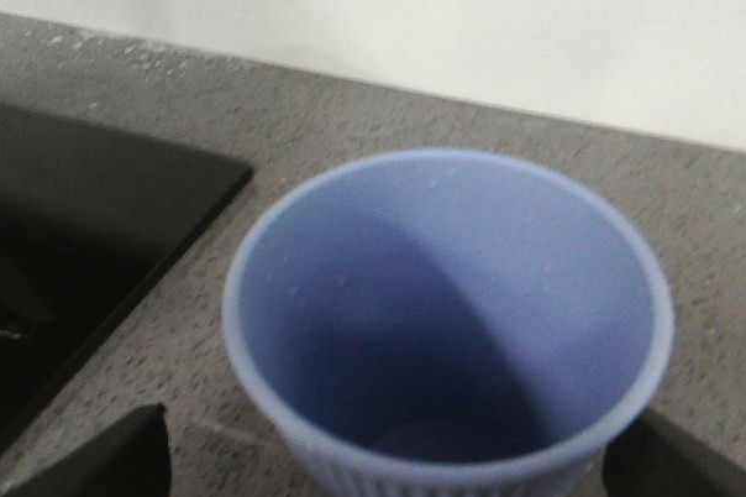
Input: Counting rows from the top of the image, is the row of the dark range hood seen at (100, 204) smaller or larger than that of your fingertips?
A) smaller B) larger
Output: A
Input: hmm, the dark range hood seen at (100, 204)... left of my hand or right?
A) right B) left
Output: B
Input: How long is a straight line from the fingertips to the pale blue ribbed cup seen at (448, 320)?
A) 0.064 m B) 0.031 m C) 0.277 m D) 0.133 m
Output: A
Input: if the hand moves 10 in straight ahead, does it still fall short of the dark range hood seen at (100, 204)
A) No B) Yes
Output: A
